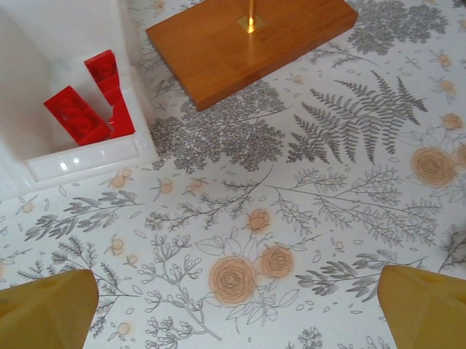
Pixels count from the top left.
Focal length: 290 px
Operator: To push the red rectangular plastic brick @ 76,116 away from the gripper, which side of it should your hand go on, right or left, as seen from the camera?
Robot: Right.
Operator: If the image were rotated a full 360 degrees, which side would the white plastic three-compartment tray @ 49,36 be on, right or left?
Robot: Left.
